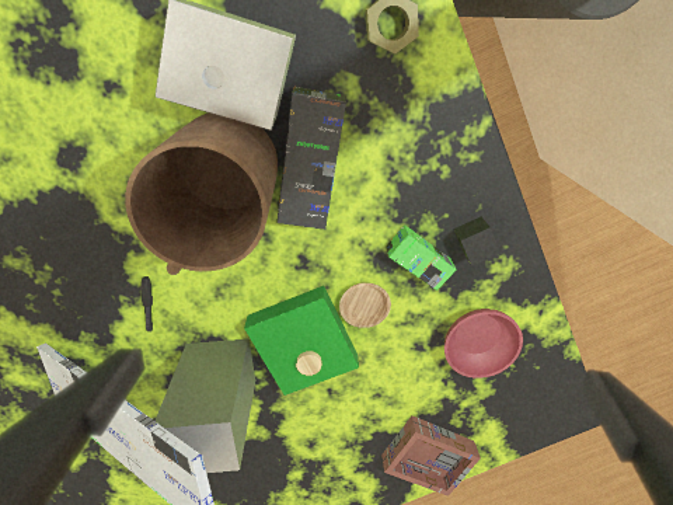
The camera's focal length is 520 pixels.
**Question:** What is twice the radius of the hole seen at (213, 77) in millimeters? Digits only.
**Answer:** 16

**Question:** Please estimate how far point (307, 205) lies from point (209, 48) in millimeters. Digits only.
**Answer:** 141

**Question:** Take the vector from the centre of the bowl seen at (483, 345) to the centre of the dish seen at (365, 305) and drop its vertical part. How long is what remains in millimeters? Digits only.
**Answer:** 126

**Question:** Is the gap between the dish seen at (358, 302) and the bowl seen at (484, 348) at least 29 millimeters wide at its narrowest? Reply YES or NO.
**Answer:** YES

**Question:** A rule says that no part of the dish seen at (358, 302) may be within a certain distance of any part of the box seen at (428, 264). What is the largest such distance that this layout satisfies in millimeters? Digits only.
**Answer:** 34

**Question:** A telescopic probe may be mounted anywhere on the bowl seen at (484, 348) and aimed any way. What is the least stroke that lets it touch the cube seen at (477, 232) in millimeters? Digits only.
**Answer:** 54

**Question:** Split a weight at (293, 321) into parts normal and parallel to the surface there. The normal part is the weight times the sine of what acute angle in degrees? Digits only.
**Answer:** 90

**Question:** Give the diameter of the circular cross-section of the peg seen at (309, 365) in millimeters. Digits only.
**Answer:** 25

